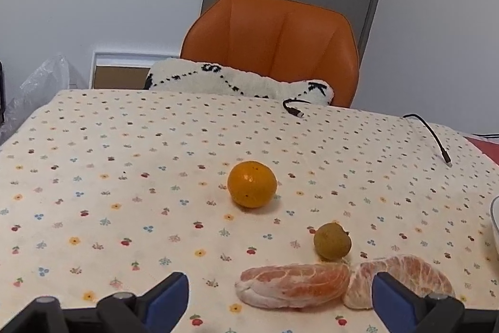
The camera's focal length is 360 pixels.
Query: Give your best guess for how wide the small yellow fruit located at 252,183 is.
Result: 1.5 in
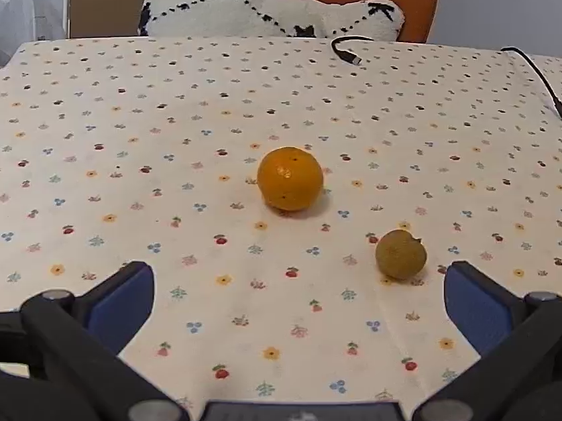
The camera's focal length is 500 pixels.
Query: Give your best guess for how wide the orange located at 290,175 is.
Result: 1.5 in
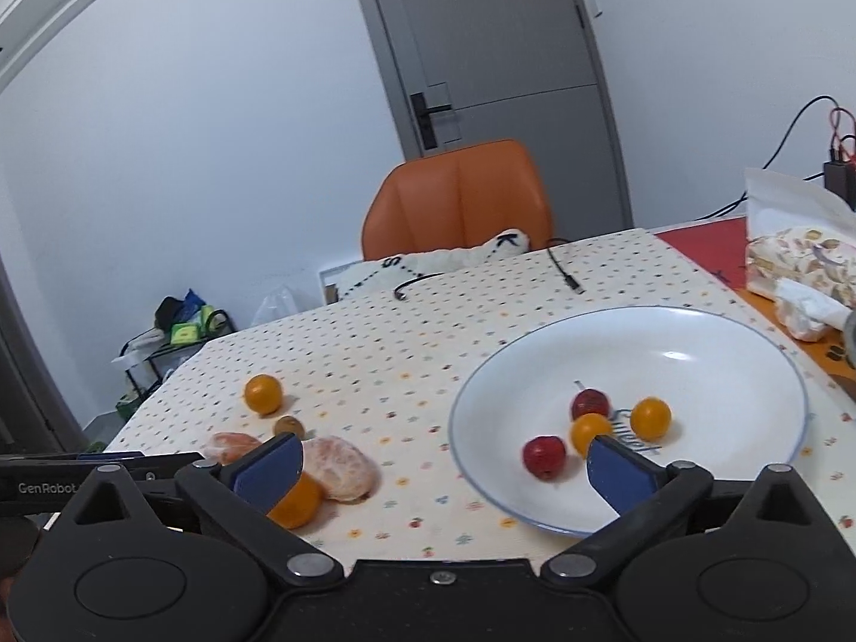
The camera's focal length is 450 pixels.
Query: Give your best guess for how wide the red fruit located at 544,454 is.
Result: 0.9 in
